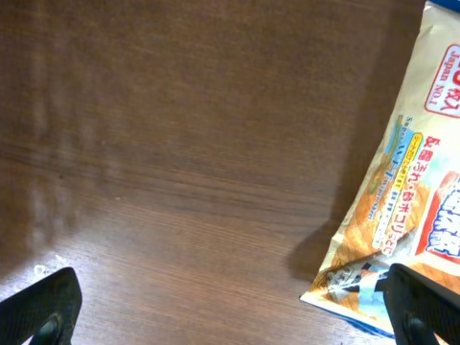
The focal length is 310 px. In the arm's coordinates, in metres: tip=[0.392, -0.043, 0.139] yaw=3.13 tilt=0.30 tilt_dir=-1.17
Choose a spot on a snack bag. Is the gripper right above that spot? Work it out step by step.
Snack bag: at (441, 218)
Going straight down, the gripper lands at: (256, 182)
Error right in the image ≈ 0.118 m
Error up in the image ≈ -0.012 m
Image right, in the arm's axes = (cos(yaw), sin(yaw)) = (cos(3.13), sin(3.13)) = (-1.000, 0.012)
Image up, in the arm's axes = (-sin(yaw), cos(yaw)) = (-0.012, -1.000)
Move = error right × image right + error up × image up = 0.118 × (-1.000, 0.012) + (-0.012) × (-0.012, -1.000) = (-0.118, 0.013) m
Target = tip + move = (0.392, -0.043) + (-0.118, 0.013) = (0.274, -0.030) m
Distance to move = √((-0.118)² + 0.013²) = 0.119 m
Lined up (within 0.02 m)? 0.119 ≥ 0.02, so no
